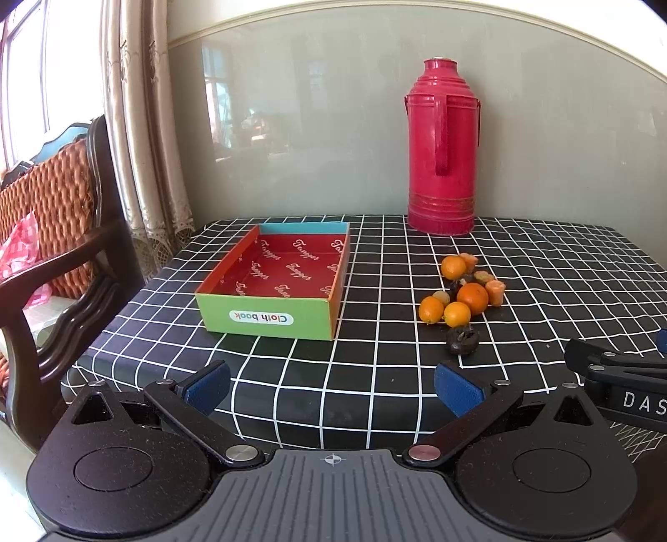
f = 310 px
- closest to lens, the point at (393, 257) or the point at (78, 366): The point at (78, 366).
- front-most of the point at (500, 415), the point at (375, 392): The point at (500, 415).
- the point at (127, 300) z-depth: 75 centimetres.
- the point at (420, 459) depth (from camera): 6 centimetres.
